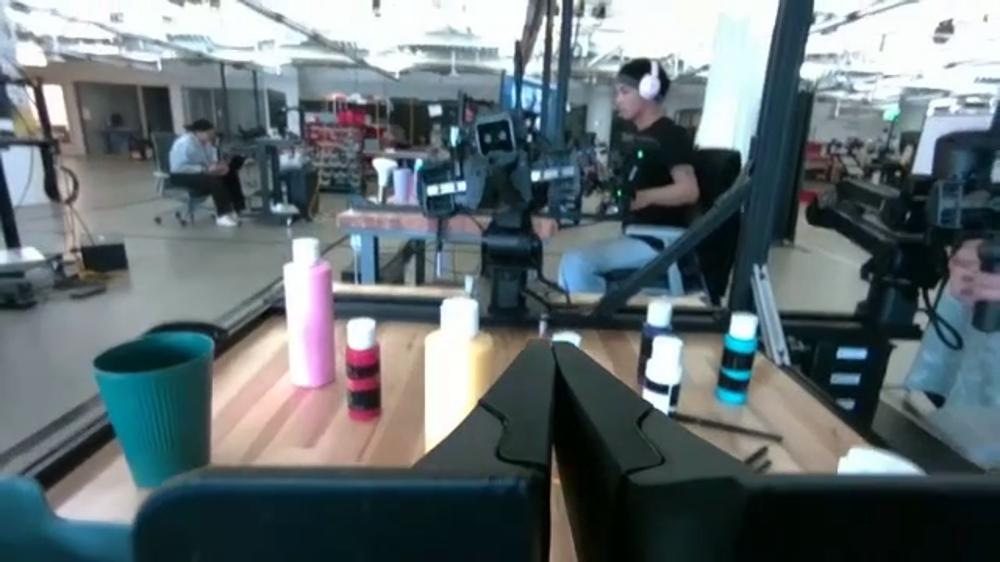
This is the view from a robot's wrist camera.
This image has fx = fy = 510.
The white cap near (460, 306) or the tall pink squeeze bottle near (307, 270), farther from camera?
tall pink squeeze bottle
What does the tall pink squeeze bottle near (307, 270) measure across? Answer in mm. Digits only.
47
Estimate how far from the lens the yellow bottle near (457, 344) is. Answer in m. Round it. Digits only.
0.36
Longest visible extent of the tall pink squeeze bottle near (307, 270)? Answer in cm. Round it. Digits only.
17
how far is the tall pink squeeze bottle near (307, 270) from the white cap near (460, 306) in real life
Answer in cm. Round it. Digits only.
25
